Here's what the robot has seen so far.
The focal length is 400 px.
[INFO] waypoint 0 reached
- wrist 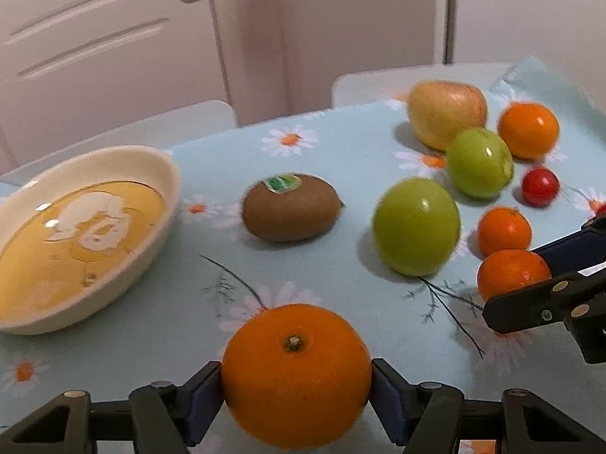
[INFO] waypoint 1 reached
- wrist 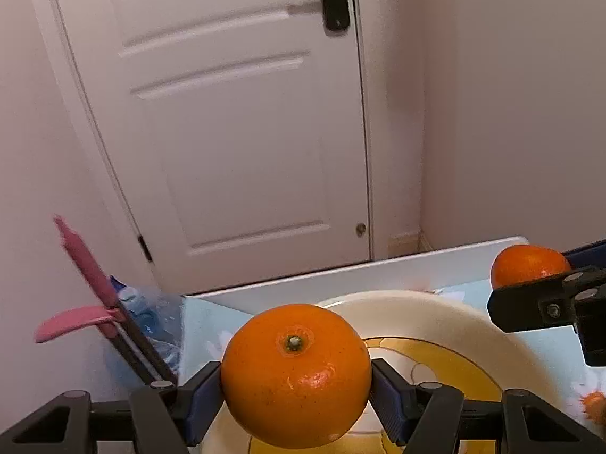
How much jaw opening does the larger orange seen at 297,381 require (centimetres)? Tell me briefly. Around 5.2 cm across.
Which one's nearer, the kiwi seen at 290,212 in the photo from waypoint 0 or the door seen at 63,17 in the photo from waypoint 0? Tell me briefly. Looks like the kiwi.
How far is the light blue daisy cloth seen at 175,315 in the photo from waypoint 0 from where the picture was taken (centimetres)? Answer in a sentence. It's roughly 22.7 cm from the lens.
